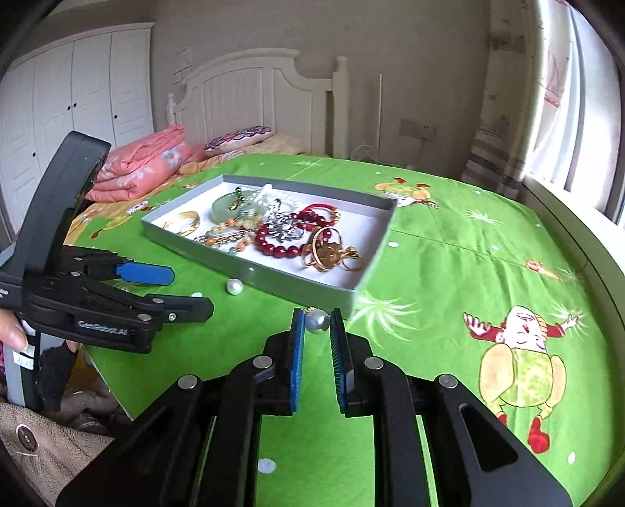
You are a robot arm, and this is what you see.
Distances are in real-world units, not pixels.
distance from the spot at pixel (x=476, y=173) to the spot at pixel (x=273, y=263) is roughly 814 millimetres
Going straight from the spot at pixel (x=466, y=426) to the spot at pixel (x=358, y=152) covers 1215 millimetres.
Of the spot at pixel (x=476, y=173) and the spot at pixel (x=234, y=74), the one with the larger depth is the spot at pixel (x=234, y=74).
